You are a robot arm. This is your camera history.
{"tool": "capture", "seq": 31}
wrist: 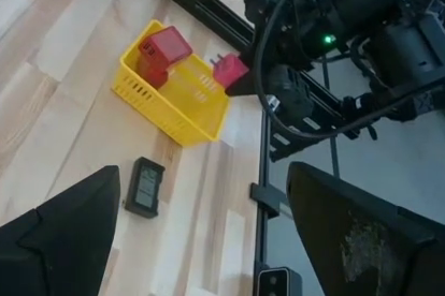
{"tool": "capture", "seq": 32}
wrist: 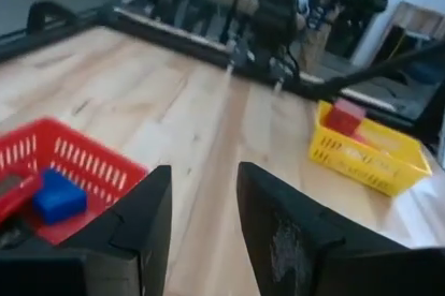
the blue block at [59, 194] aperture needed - 37 millimetres
